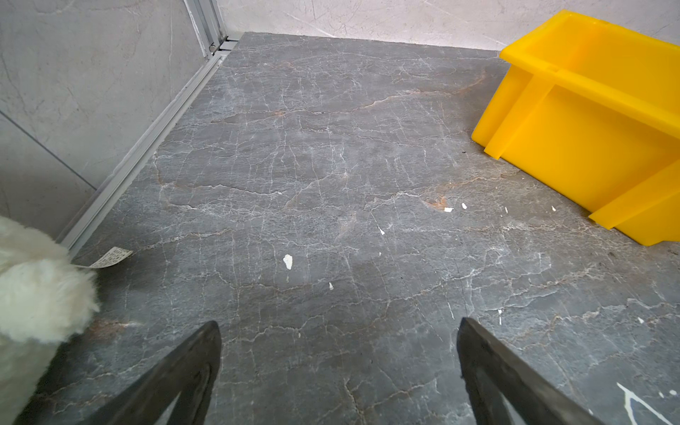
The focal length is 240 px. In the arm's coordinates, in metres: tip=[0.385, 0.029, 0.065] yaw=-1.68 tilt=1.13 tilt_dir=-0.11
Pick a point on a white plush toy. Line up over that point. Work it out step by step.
White plush toy: at (62, 282)
Where the gripper would land: (337, 361)
Error right in the image: about -0.117 m
Error up in the image: about 0.021 m
Image right, in the arm's axes = (cos(yaw), sin(yaw)) = (cos(-1.68), sin(-1.68)) = (-0.109, -0.994)
Image up, in the arm's axes = (-sin(yaw), cos(yaw)) = (0.994, -0.109)
Move = error right * image right + error up * image up = -0.117 * (-0.109, -0.994) + 0.021 * (0.994, -0.109) = (0.034, 0.114) m
Goal = tip + move = (0.385, 0.029) + (0.034, 0.114) = (0.419, 0.143) m
Distance to move = sqrt(0.034^2 + 0.114^2) = 0.119 m
Already lined up (within 0.02 m)? 0.119 >= 0.02, so no
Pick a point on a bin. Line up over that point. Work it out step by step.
Bin: at (579, 120)
Where the gripper would land: (337, 361)
Error right in the image: about 0.171 m
Error up in the image: about 0.125 m
Image right, in the arm's axes = (cos(yaw), sin(yaw)) = (cos(-1.68), sin(-1.68)) = (-0.109, -0.994)
Image up, in the arm's axes = (-sin(yaw), cos(yaw)) = (0.994, -0.109)
Move = error right * image right + error up * image up = 0.171 * (-0.109, -0.994) + 0.125 * (0.994, -0.109) = (0.106, -0.184) m
Goal = tip + move = (0.385, 0.029) + (0.106, -0.184) = (0.491, -0.155) m
Distance to move = sqrt(0.106^2 + (-0.184)^2) = 0.212 m
Already lined up (within 0.02 m)? 0.212 >= 0.02, so no
